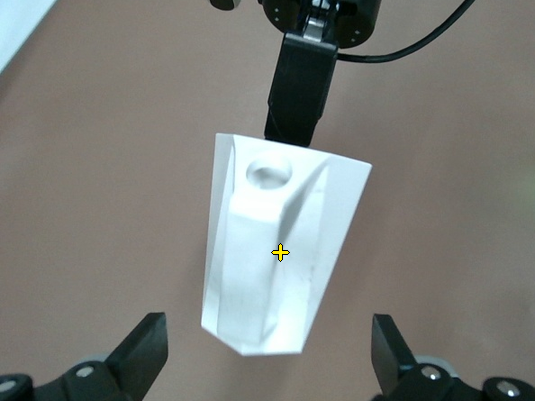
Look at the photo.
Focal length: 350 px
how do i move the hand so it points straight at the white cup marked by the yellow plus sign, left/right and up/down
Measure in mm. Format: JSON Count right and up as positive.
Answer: {"right_mm": 3, "up_mm": 24}
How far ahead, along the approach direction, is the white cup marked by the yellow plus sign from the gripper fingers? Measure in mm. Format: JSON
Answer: {"estimate_mm": 67}
